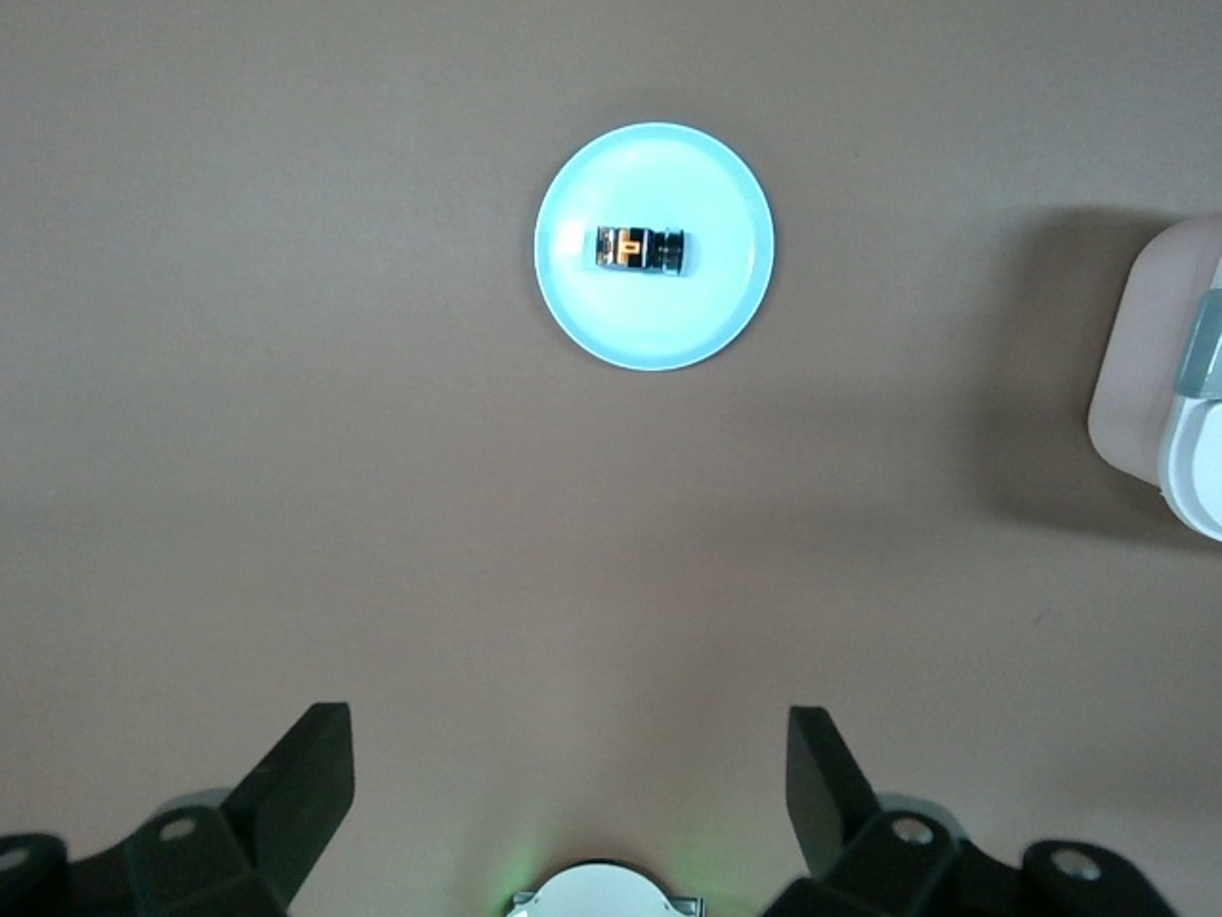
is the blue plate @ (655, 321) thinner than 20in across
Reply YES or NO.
YES
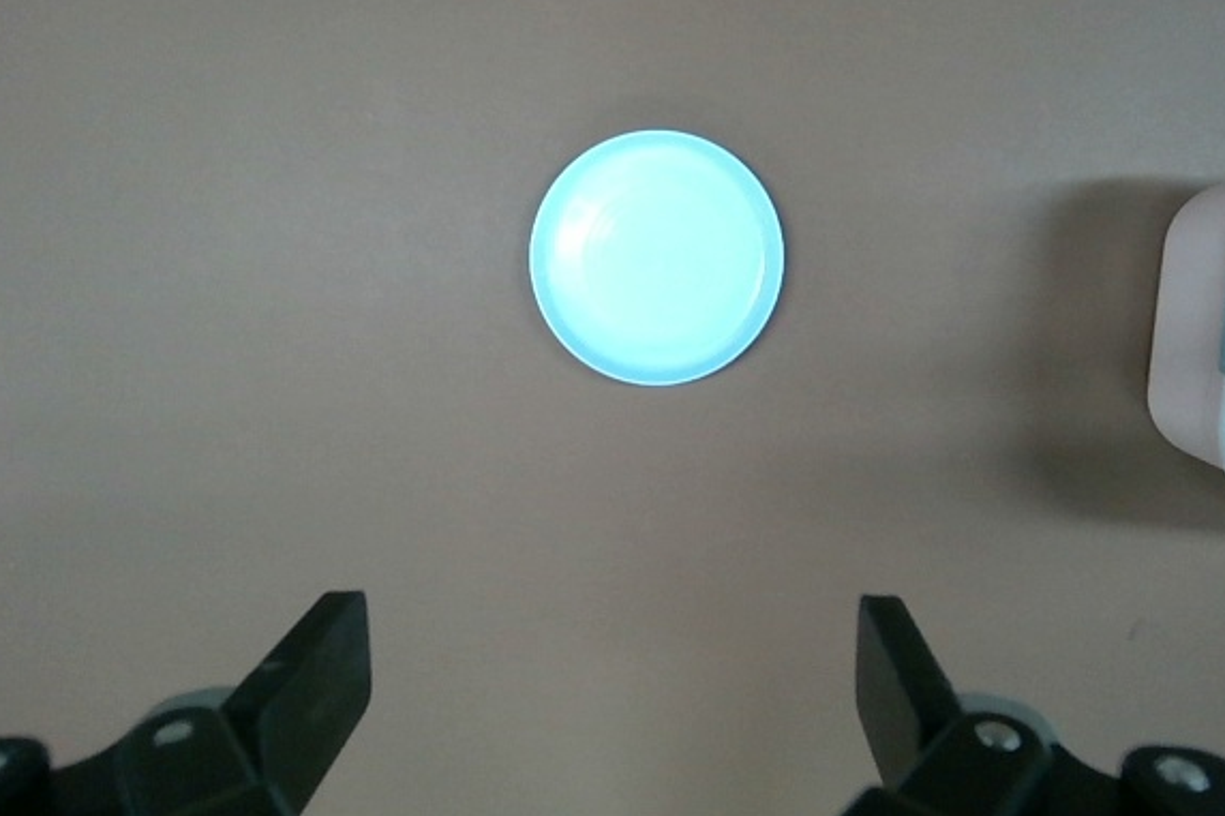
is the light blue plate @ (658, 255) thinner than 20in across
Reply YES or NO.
YES
